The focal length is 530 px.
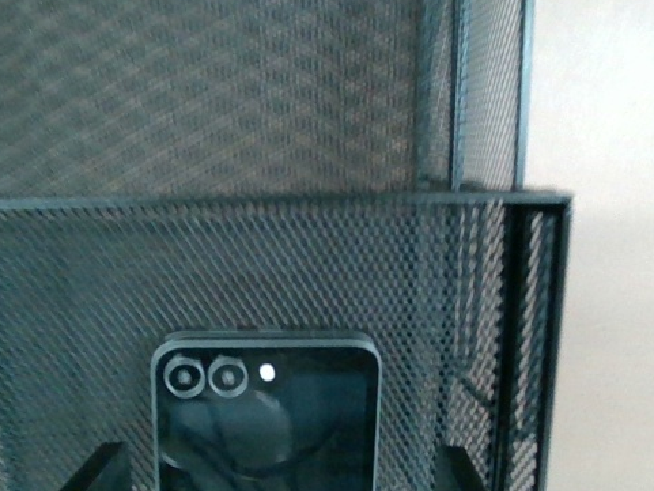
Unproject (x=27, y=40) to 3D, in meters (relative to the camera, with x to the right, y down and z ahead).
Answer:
(-0.147, -0.101, 0.260)

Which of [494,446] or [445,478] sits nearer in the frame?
[445,478]

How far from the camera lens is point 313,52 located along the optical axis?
10.89 inches

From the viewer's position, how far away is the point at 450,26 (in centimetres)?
23.9

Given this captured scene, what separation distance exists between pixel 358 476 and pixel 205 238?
0.152 meters

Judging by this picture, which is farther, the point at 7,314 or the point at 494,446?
the point at 7,314

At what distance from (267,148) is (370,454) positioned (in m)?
0.170

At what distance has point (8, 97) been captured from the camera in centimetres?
26.3

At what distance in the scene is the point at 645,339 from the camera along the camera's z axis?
1.087 ft

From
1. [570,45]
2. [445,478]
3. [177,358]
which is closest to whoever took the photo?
[445,478]

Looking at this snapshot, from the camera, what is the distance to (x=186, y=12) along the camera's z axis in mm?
266

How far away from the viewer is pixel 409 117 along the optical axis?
28.9cm

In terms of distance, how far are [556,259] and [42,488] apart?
30.0cm

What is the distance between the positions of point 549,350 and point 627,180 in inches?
7.93

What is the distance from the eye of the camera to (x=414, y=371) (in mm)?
300

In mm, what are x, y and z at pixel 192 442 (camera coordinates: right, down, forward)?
(-43, 64, 166)

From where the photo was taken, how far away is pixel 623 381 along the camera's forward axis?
13.19 inches
